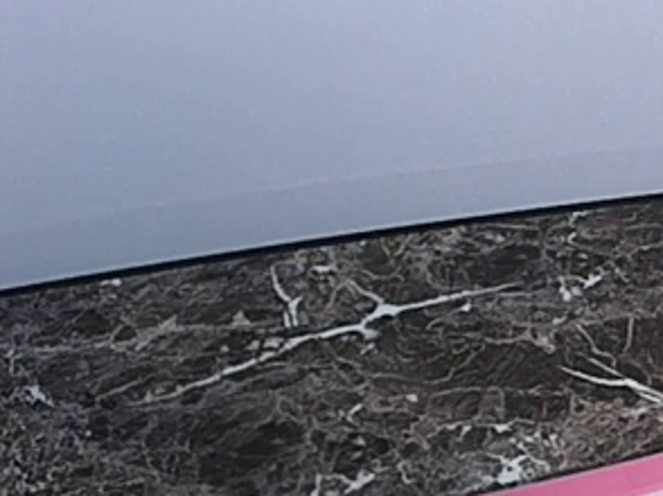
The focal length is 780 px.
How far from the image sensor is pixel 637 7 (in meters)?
0.573

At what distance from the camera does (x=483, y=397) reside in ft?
1.580

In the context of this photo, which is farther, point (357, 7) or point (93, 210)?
point (93, 210)

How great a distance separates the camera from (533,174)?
64.6 centimetres

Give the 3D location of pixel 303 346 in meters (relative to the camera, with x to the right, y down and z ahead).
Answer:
(-0.019, 0.067, 0.530)

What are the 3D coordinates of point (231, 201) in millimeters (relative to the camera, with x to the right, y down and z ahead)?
(-80, -37, 613)

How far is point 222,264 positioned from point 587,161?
0.325m

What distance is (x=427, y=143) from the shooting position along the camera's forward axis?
24.17 inches

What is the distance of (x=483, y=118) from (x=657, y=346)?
0.736 feet

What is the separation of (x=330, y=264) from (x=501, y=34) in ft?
0.729

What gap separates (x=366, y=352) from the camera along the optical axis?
1.711 feet

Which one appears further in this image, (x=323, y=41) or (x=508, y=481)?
(x=323, y=41)

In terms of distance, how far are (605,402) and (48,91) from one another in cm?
44.4

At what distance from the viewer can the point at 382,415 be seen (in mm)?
475

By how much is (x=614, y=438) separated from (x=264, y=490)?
21.7cm

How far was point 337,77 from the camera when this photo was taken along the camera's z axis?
0.570 metres

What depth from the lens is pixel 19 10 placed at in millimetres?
496

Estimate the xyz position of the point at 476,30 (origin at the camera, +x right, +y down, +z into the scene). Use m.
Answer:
(0.111, -0.165, 0.566)

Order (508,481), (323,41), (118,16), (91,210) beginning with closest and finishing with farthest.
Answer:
(508,481) < (118,16) < (323,41) < (91,210)

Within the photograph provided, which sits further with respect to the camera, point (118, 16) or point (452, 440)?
point (118, 16)

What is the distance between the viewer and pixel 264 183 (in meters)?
0.611

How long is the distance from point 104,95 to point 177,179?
0.293 ft

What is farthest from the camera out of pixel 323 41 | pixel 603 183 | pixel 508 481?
pixel 603 183
